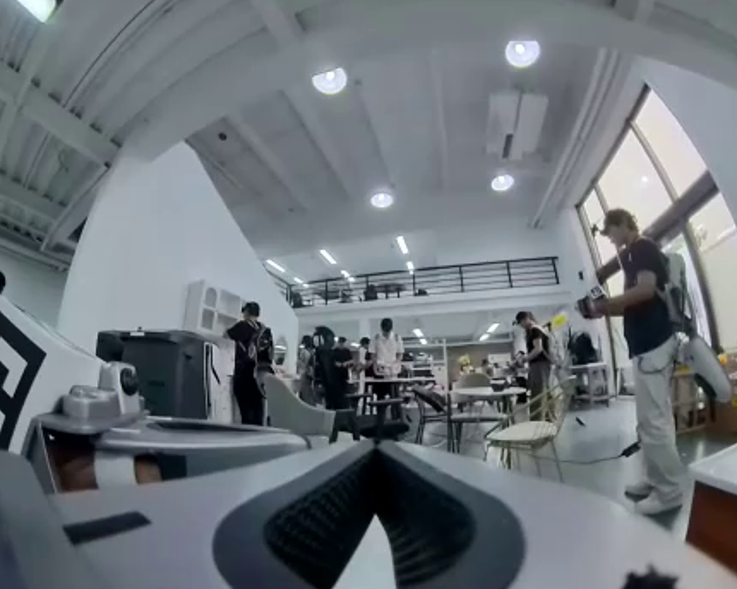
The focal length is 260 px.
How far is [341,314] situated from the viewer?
6.738m

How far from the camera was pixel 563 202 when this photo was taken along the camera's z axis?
5085 millimetres

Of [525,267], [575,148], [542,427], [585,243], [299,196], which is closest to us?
[542,427]

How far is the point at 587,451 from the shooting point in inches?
61.39

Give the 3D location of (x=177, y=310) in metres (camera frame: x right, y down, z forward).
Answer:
(-2.206, 0.155, 2.612)

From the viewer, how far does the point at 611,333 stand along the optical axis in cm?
391.5

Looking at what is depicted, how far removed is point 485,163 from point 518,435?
6.513 m

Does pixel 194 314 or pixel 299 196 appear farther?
pixel 299 196

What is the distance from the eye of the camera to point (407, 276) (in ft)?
23.519

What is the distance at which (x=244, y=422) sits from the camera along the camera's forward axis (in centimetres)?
270.3

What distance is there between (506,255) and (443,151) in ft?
10.251

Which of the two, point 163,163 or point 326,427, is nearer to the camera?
point 326,427

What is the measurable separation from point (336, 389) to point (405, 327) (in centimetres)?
543.9

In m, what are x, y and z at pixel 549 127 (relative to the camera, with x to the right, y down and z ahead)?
(3.694, -3.580, 4.204)

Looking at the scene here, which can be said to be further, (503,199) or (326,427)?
(503,199)

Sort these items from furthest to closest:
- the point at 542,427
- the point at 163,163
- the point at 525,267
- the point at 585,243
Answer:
the point at 525,267
the point at 585,243
the point at 163,163
the point at 542,427

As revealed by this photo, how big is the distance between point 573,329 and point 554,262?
199.4cm

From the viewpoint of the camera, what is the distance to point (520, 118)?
3816 millimetres

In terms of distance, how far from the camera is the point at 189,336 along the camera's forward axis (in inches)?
59.35

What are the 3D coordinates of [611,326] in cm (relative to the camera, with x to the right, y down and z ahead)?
(485.5, 55.1, 392.8)

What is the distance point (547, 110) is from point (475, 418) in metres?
5.754

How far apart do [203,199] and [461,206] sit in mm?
6061

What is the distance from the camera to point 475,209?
6558mm
